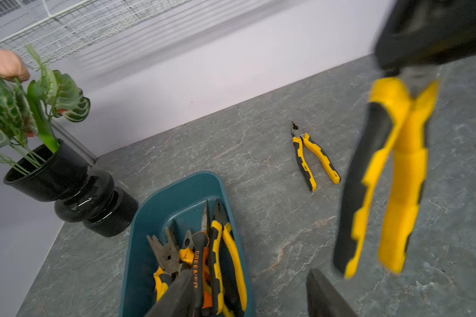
To bring the pliers at (302, 138) to the teal storage box at (179, 202), is the motion to the right or to the left in the image? Answer in JSON.
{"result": "left"}
Tell me whether the pliers at (302, 138) needs to go down or up in the image to reach the teal storage box at (179, 202). Answer in JSON.
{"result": "down"}
